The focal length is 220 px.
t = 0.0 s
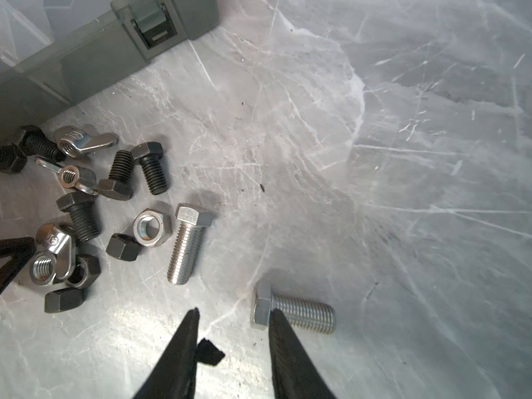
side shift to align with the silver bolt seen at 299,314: right 39 mm
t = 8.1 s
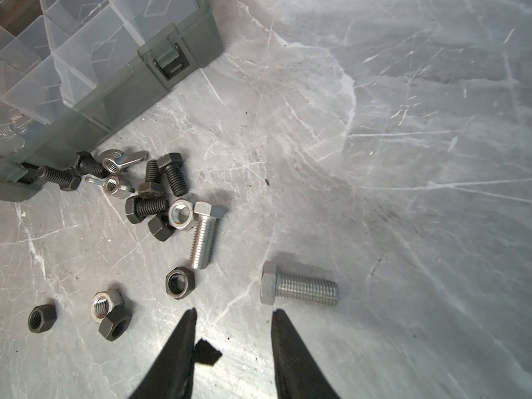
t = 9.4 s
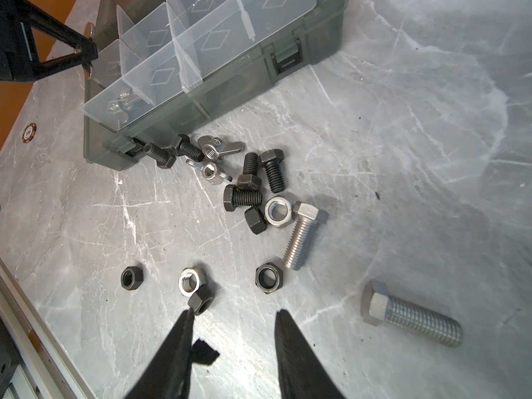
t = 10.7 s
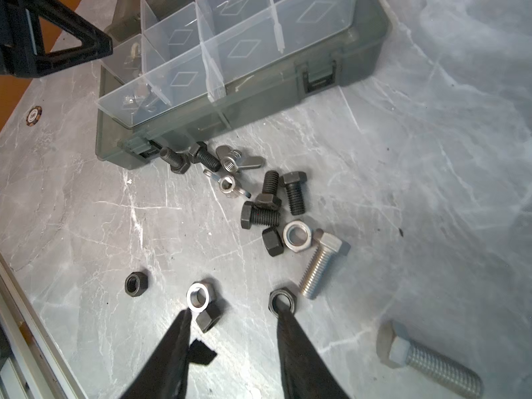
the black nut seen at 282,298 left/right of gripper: right
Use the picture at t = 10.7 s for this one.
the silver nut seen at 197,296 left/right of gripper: left
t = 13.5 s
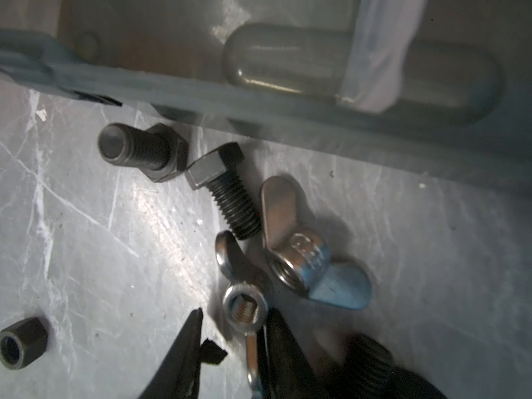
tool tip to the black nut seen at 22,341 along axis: 13 mm
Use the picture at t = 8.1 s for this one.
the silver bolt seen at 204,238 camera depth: 176 mm
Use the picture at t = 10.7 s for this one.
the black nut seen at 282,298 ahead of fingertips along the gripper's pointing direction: 68 mm
